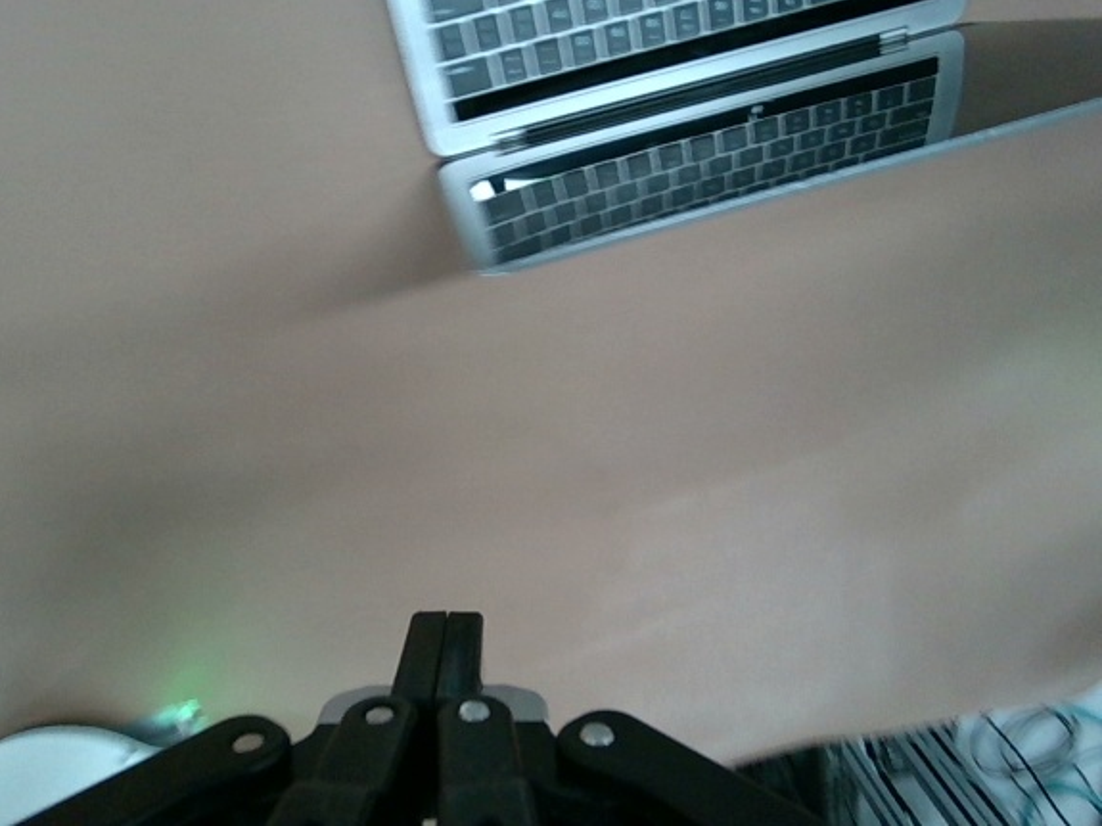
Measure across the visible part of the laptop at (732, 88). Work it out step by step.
Real size ≈ 30.3 cm
Endpoints: (411, 88), (959, 88)
Apparent size = 959 - 411 = 548 px
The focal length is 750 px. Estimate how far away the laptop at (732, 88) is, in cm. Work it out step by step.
Distance from the camera = focal length · real size / apparent size = 750 · 30.3 / 548 = 41.5 cm
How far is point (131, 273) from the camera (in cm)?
40.8
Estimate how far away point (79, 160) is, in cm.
38.1
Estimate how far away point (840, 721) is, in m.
0.640
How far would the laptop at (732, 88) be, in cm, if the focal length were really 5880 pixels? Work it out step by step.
Distance from the camera = focal length · real size / apparent size = 5880 · 30.3 / 548 = 325.1 cm
